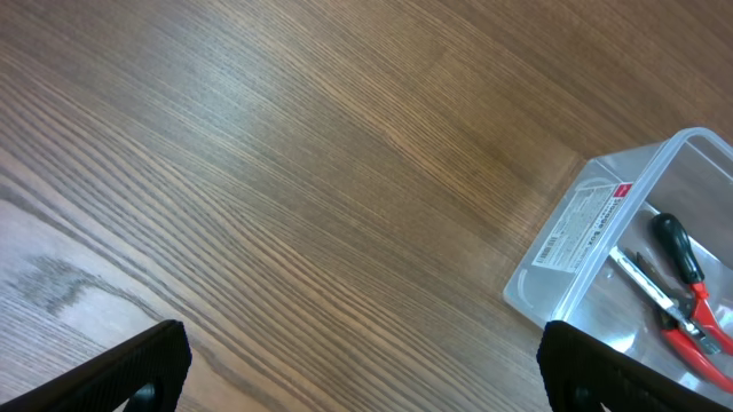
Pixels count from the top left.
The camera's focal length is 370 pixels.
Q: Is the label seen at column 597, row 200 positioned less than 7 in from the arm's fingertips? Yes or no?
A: no
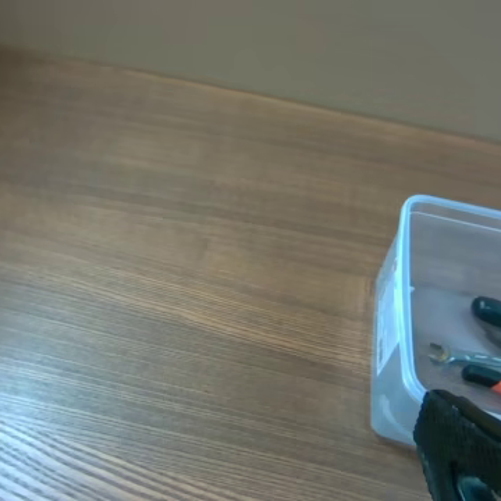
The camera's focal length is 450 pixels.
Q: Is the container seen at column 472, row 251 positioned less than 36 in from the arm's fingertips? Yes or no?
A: yes
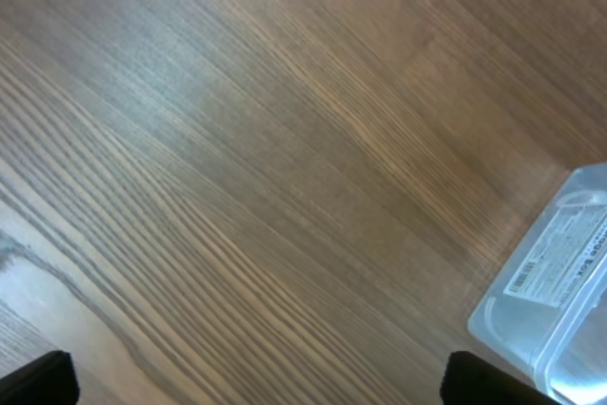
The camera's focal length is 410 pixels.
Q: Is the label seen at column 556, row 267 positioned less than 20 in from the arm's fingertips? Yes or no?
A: yes
